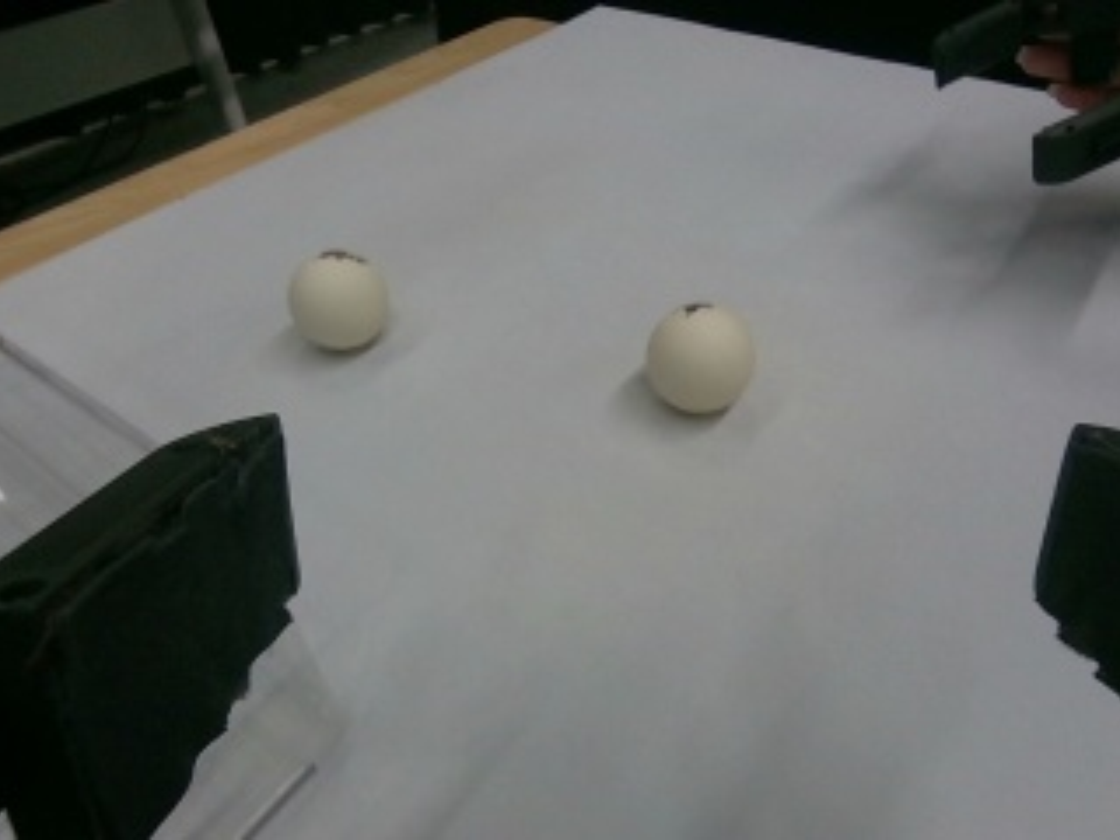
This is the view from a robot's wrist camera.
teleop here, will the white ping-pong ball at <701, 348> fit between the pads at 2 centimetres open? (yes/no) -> no
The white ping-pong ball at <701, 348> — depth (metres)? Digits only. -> 0.264
